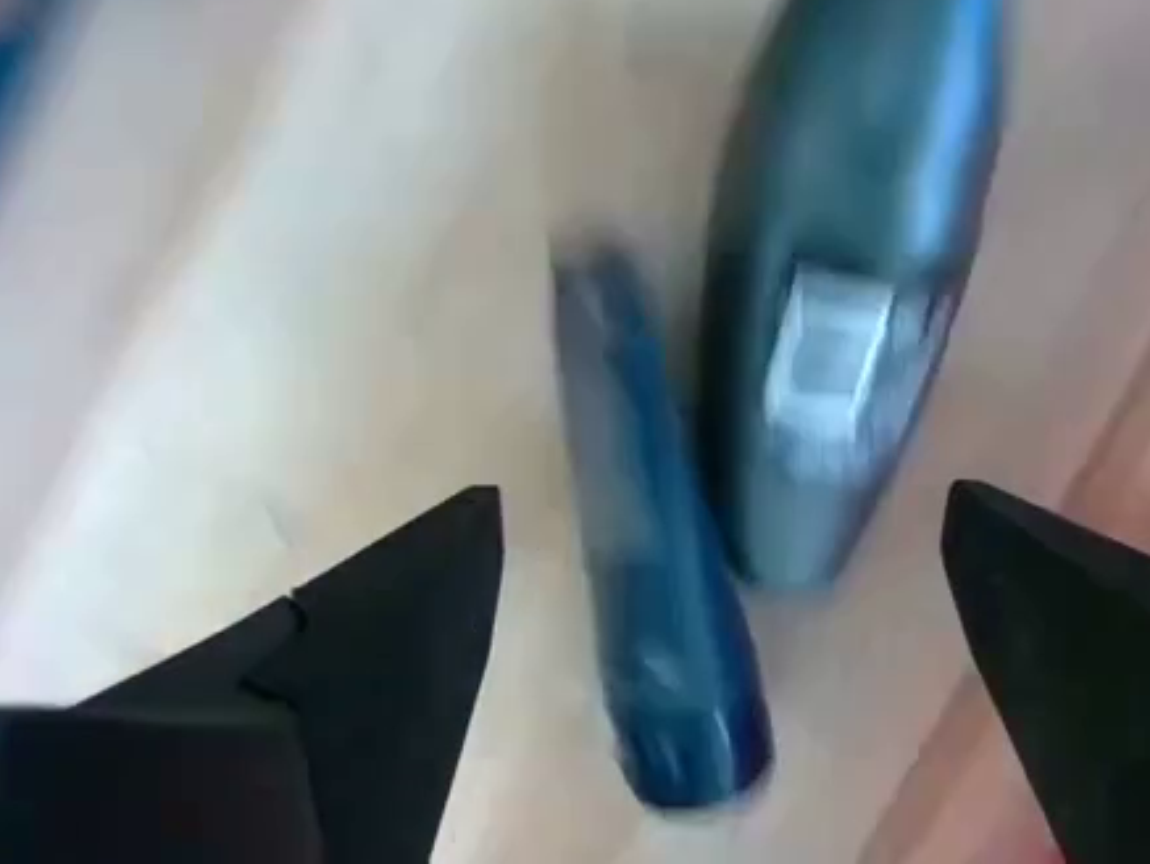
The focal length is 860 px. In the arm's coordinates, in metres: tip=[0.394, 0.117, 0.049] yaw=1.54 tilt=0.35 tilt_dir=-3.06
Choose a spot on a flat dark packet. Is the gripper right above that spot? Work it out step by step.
Flat dark packet: at (656, 575)
Where the gripper would land: (731, 493)
Error right in the picture ≈ -0.012 m
Error up in the picture ≈ -0.012 m
Picture right, in the arm's axes = (cos(yaw), sin(yaw)) = (cos(1.54), sin(1.54)) = (0.031, 1.000)
Picture up, in the arm's axes = (-sin(yaw), cos(yaw)) = (-1.000, 0.031)
Move = error right × picture right + error up × picture up = -0.012 × (0.031, 1.000) + (-0.012) × (-1.000, 0.031) = (0.012, -0.012) m
Target = tip + move = (0.394, 0.117) + (0.012, -0.012) = (0.406, 0.105) m
Distance to move = √(0.012² + (-0.012)²) = 0.017 m
Lined up (within 0.02 m)? 0.017 < 0.02, so yes
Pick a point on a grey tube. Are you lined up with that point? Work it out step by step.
Grey tube: at (853, 312)
Where the gripper would land: (731, 493)
Error right in the picture ≈ 0.018 m
Error up in the picture ≈ 0.030 m
Picture right, in the arm's axes = (cos(yaw), sin(yaw)) = (cos(1.54), sin(1.54)) = (0.031, 1.000)
Picture up, in the arm's axes = (-sin(yaw), cos(yaw)) = (-1.000, 0.031)
Move = error right × picture right + error up × picture up = 0.018 × (0.031, 1.000) + 0.030 × (-1.000, 0.031) = (-0.029, 0.019) m
Target = tip + move = (0.394, 0.117) + (-0.029, 0.019) = (0.365, 0.136) m
Distance to move = √((-0.029)² + 0.019²) = 0.035 m
Lined up (within 0.02 m)? 0.035 ≥ 0.02, so no
